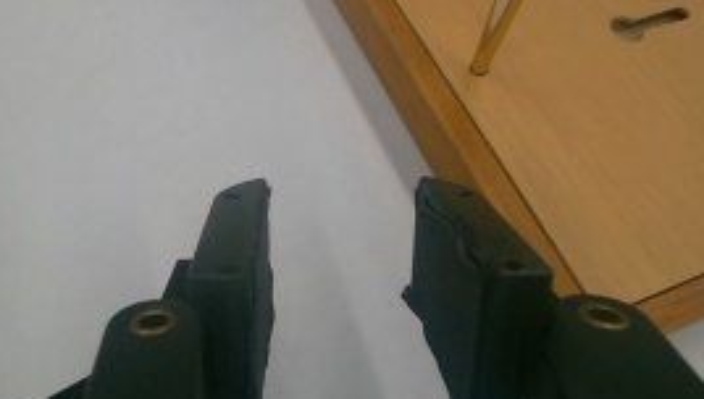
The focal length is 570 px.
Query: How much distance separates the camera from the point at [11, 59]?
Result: 18.6 cm
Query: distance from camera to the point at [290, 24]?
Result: 20.8 cm
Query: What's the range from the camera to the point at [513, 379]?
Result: 8.2 cm
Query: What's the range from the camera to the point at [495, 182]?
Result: 16.5 cm
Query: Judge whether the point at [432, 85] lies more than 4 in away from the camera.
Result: Yes
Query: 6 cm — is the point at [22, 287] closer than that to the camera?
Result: No
